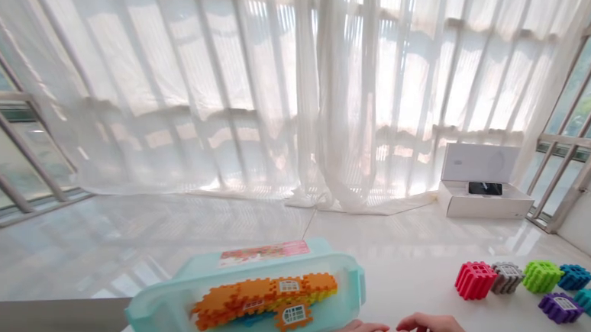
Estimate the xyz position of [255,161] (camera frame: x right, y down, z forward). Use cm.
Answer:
(-14.7, -1.9, 116.7)

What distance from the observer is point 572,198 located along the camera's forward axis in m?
0.536

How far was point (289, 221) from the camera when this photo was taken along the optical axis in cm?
117.4

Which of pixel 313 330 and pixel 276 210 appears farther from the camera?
pixel 276 210

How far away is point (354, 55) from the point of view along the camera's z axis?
90.1 centimetres

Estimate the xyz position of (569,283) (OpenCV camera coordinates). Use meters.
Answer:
(0.540, 0.310, 0.282)

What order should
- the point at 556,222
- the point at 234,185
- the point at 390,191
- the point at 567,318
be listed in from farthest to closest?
the point at 234,185
the point at 390,191
the point at 556,222
the point at 567,318

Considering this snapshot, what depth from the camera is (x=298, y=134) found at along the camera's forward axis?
102.6 centimetres

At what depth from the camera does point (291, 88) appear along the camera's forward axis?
0.979 meters

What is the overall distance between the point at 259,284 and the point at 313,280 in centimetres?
8.5

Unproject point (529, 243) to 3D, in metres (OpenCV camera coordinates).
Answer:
(0.902, 0.386, 0.661)

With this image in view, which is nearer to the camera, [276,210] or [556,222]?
[556,222]

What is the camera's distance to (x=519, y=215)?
0.725m

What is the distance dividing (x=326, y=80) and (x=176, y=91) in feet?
1.670

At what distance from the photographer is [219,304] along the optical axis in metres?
0.379

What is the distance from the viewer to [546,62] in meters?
0.705

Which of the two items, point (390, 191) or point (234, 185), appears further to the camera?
point (234, 185)

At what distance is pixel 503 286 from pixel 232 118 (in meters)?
1.111

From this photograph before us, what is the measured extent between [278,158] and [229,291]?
2.406 feet

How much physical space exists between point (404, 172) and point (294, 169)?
1.532 ft

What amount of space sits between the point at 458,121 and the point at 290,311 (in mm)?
1010

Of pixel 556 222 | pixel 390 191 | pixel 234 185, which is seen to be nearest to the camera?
pixel 556 222

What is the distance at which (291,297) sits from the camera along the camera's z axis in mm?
389
